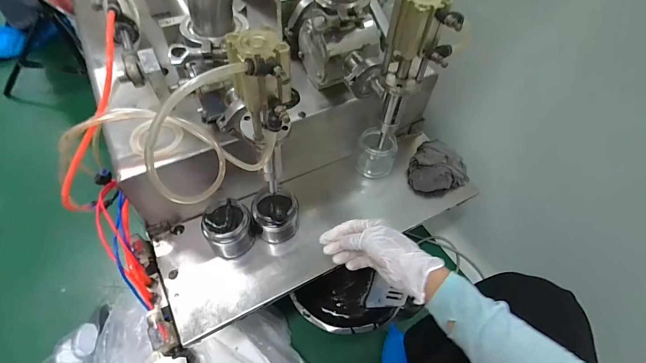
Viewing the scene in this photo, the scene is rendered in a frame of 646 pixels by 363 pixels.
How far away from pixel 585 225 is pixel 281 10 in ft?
2.028

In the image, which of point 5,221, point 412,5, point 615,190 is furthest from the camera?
point 5,221

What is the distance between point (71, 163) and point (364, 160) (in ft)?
1.356

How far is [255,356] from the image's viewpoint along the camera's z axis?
0.642 metres

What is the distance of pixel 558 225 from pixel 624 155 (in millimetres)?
201

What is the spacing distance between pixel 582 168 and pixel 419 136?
273 mm

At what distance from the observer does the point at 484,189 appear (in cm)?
78.0

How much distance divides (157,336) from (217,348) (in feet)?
0.958

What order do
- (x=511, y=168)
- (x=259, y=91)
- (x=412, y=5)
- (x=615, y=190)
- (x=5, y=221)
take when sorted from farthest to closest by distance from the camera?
1. (x=5, y=221)
2. (x=511, y=168)
3. (x=615, y=190)
4. (x=412, y=5)
5. (x=259, y=91)

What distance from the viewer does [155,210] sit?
490 mm

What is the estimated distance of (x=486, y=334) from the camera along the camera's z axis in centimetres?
31.5

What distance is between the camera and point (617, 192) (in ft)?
1.657

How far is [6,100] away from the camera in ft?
3.462

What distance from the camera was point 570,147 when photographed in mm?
586

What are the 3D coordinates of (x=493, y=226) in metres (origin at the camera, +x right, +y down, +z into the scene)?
(0.385, 0.101, 0.760)

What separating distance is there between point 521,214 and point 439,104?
0.333 m

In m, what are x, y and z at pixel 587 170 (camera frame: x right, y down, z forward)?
(0.438, -0.019, 0.558)

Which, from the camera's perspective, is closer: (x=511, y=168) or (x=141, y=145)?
(x=141, y=145)

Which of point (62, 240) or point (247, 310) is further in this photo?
point (62, 240)

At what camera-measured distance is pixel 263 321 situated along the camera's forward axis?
0.668 m

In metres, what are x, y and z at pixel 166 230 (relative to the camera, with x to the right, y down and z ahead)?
(-0.237, 0.074, 0.509)

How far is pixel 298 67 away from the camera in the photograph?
20.73 inches
